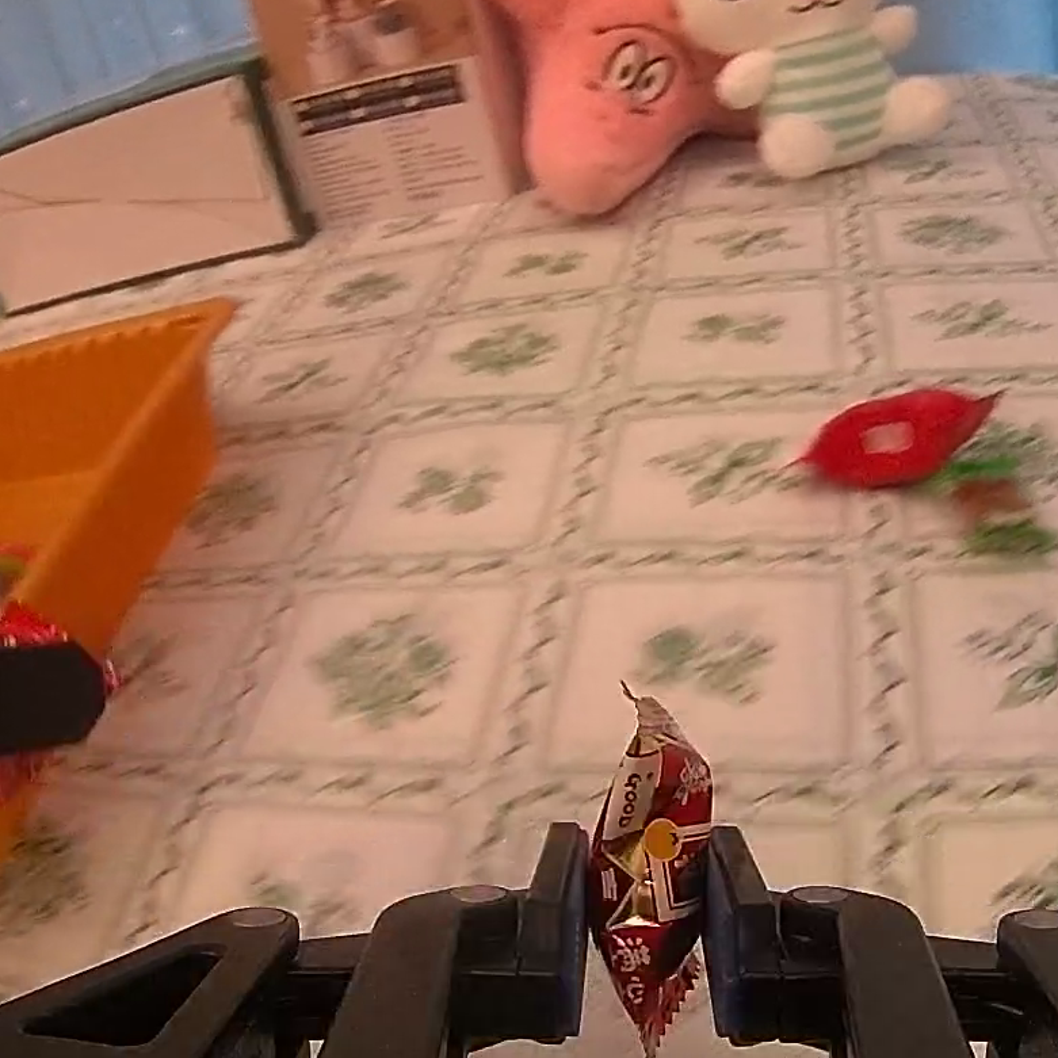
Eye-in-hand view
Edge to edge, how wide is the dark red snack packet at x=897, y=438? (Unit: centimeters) 2.8
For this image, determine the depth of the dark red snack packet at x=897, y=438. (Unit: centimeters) 30.9
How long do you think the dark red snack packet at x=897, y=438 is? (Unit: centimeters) 6.0
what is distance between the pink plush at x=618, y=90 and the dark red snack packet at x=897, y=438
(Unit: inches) 12.6
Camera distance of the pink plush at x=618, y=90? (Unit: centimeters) 50.8
